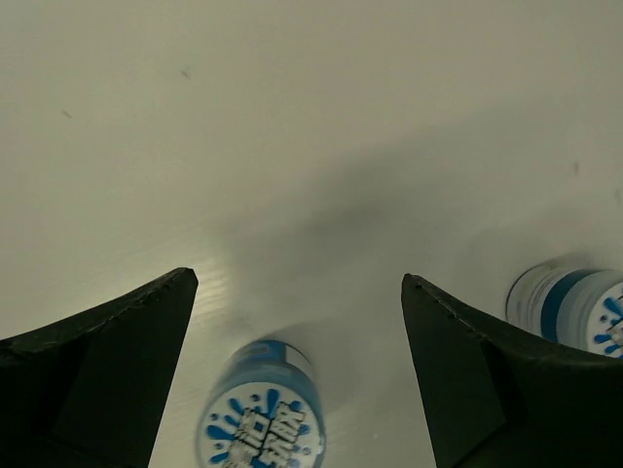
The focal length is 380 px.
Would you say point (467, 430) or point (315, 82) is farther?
point (315, 82)

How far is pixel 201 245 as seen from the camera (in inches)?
9.88

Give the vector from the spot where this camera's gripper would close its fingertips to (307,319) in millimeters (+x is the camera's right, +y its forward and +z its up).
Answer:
(3, 105, -38)

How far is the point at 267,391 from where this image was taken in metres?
0.184

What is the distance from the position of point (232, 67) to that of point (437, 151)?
0.150 meters

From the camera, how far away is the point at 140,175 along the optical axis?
249mm

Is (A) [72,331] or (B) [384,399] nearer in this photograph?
(A) [72,331]

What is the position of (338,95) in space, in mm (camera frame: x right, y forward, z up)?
(18, 258, 96)

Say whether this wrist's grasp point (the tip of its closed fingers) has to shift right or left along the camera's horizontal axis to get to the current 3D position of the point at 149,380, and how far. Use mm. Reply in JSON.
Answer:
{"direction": "left", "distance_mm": 42}

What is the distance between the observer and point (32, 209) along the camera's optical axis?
244 millimetres

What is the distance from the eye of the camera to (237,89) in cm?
25.4

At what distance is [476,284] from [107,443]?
23.7cm

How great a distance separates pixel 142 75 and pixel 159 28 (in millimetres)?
33

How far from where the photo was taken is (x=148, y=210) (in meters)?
0.249

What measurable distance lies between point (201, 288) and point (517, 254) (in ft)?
0.713

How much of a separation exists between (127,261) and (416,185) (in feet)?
0.651

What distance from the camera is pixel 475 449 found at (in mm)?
82

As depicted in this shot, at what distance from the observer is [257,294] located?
9.95 inches

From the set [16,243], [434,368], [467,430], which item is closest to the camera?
[467,430]

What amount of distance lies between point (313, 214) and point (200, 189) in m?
0.077

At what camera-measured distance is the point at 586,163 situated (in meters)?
0.269

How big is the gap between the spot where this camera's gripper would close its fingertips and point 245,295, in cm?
11.1

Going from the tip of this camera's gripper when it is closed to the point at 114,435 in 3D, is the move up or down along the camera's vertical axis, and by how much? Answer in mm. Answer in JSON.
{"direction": "down", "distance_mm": 32}

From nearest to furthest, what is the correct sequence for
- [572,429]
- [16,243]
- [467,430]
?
[572,429] → [467,430] → [16,243]

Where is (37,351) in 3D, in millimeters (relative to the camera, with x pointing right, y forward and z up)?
(-51, 70, -21)

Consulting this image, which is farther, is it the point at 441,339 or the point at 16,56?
the point at 16,56

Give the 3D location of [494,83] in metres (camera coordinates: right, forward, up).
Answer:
(0.128, 0.265, 0.108)
